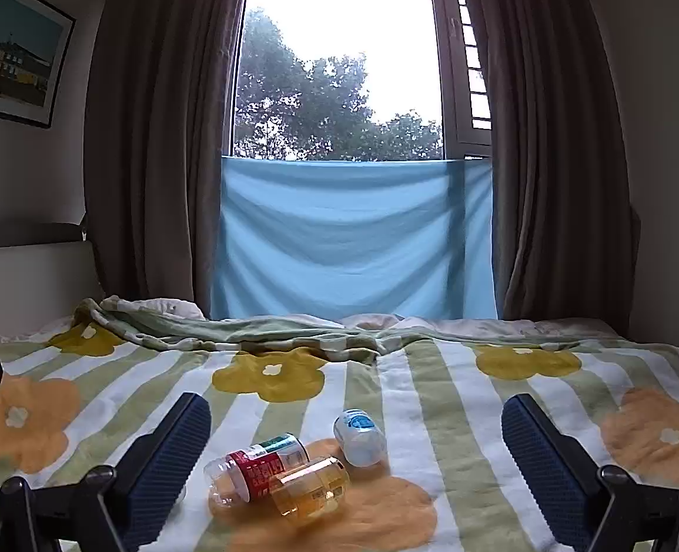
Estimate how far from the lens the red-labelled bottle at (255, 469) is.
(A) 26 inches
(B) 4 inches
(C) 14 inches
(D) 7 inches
C
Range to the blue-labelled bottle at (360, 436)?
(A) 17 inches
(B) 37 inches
A
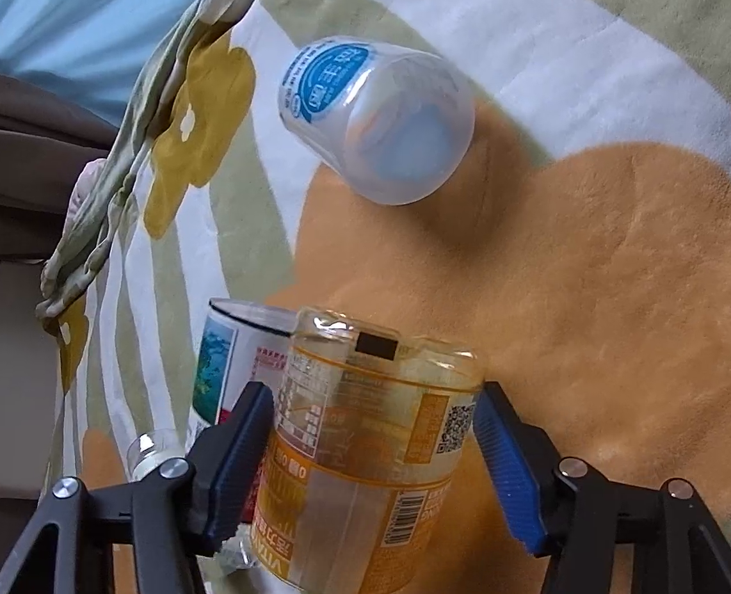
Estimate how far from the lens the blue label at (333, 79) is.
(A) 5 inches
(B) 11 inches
A
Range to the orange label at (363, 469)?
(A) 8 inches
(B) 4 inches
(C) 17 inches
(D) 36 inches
B
